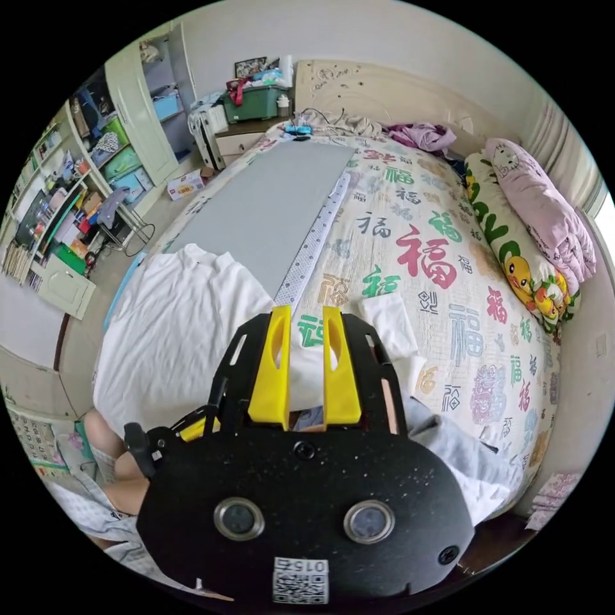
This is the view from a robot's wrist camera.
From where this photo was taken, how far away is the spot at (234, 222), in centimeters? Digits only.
64.9
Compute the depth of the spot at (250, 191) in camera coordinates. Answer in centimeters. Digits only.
73.0
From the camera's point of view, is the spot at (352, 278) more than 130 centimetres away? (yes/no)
No.
